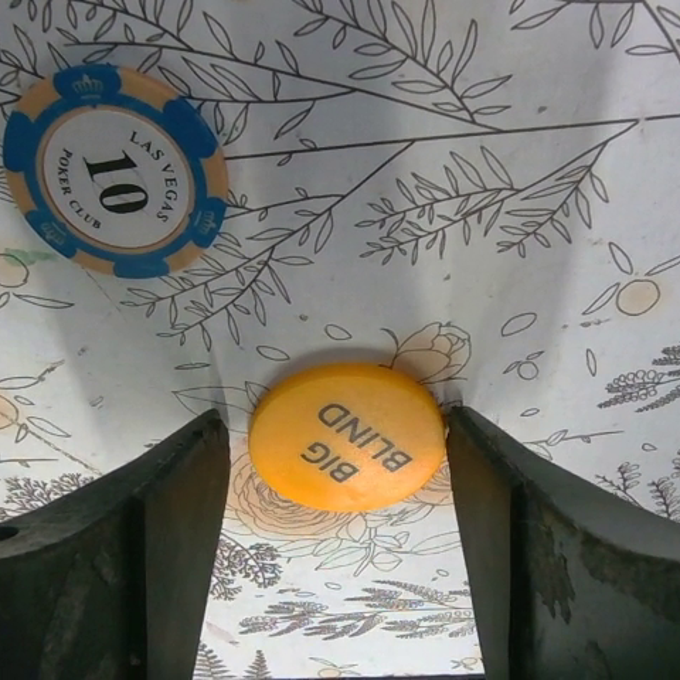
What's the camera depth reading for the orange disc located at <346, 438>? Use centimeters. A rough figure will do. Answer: 14
